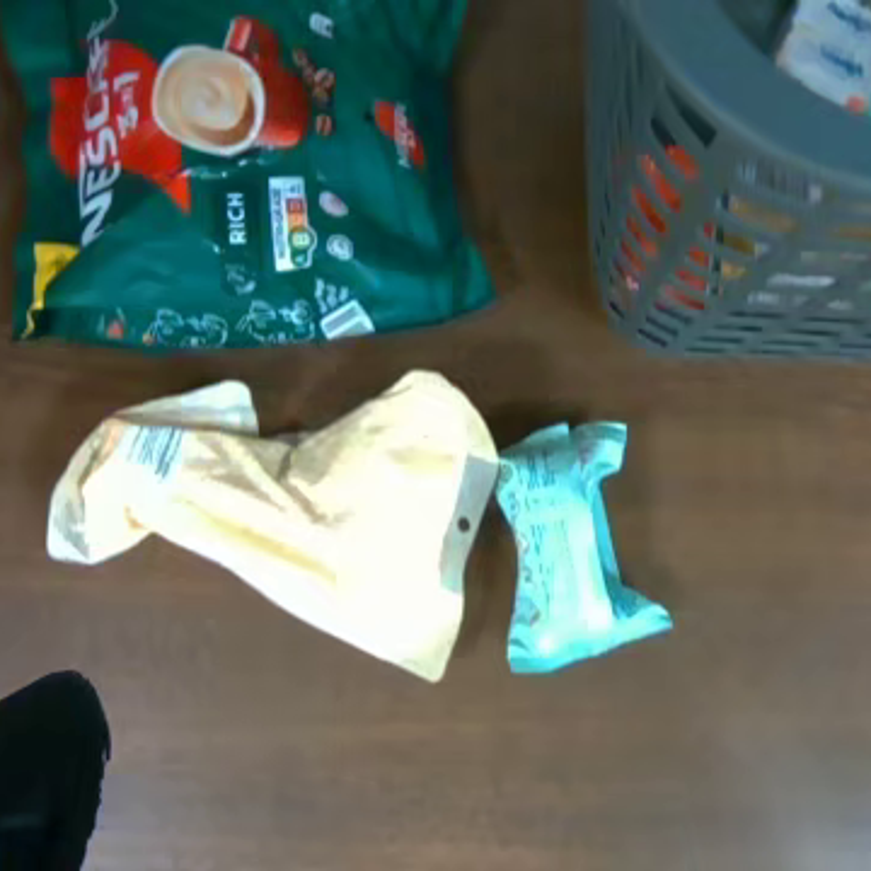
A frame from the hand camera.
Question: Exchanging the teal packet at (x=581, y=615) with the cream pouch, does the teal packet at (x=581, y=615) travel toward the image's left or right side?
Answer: left

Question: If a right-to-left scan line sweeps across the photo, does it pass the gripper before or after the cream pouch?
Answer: before

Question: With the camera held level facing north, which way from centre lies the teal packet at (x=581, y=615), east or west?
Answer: east

